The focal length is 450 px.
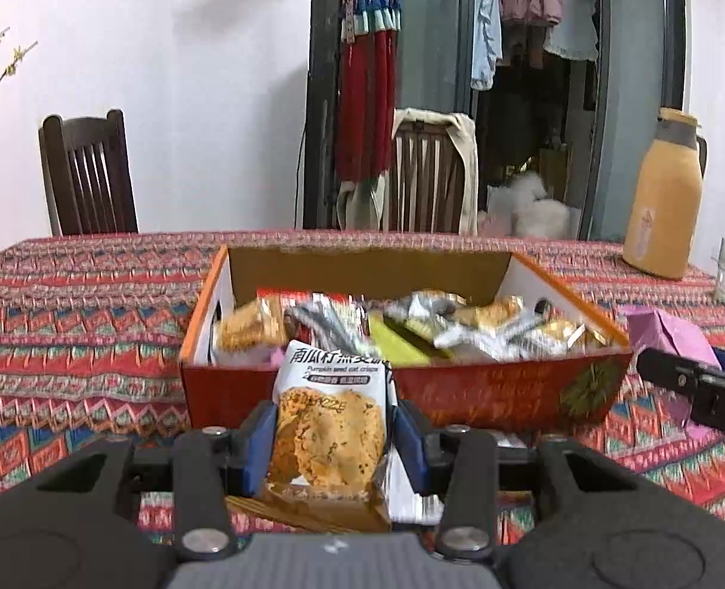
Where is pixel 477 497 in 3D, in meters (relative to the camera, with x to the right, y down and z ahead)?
(0.021, 0.036, 0.073)

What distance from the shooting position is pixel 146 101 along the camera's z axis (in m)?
1.344

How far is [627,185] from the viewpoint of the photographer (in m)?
2.380

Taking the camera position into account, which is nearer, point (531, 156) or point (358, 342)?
point (358, 342)

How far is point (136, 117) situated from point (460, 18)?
1612 millimetres

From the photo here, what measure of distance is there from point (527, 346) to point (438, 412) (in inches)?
4.36

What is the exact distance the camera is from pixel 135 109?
1.244 meters

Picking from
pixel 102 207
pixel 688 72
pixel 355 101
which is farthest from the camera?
pixel 688 72

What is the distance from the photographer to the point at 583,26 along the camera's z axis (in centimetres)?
244.2

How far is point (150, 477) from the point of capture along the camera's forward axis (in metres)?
0.088

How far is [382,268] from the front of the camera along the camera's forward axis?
482 mm

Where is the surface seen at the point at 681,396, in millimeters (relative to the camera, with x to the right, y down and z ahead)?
(159, 49, 176)

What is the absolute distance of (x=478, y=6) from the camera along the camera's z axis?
2.178 m

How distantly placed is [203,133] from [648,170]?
1725mm

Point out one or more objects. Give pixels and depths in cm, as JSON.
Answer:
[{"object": "golden round cracker", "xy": [326, 422], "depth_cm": 13.1}, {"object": "orange open-topped cardboard box", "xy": [493, 386], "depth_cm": 28.4}, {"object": "glossy pink foil sachet", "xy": [665, 333], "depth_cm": 21.1}, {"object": "patterned red tablecloth", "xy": [62, 320], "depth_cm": 41.2}, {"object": "dark wooden chair", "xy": [88, 175], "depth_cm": 90.5}]

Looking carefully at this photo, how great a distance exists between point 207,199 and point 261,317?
1.766 metres

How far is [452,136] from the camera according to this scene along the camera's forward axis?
1.707 metres

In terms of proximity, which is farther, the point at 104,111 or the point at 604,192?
the point at 604,192
